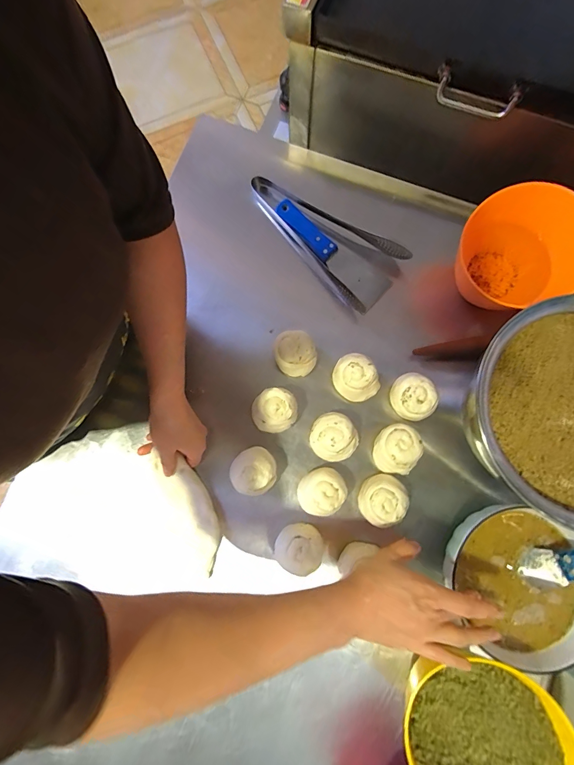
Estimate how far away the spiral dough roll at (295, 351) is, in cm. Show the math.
Edge pixels: (295, 330), (295, 378)
True span ≈ 7.1 cm
Span in pixels = 378 − 330 = 48 px
Focal length ≈ 340 px
Depth = focal length × true span / span in pixels = 340 × 7.1 / 48 = 50.3 cm
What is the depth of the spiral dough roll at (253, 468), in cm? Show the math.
Edge pixels: (253, 446), (253, 496)
True span ≈ 6.9 cm
Span in pixels = 496 − 446 = 50 px
Depth = focal length × true span / span in pixels = 340 × 6.9 / 50 = 46.9 cm
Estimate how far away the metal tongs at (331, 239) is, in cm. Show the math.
Edge pixels: (250, 180), (411, 259)
True span ≈ 28.8 cm
Span in pixels = √((411 − 250)² + (259 − 180)²) = 179 px
Depth = focal length × true span / span in pixels = 340 × 28.8 / 179 = 54.7 cm
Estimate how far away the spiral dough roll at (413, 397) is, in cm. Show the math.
Edge pixels: (388, 397), (438, 397)
True span ≈ 7.2 cm
Span in pixels = 438 − 388 = 50 px
Depth = focal length × true span / span in pixels = 340 × 7.2 / 50 = 49.0 cm
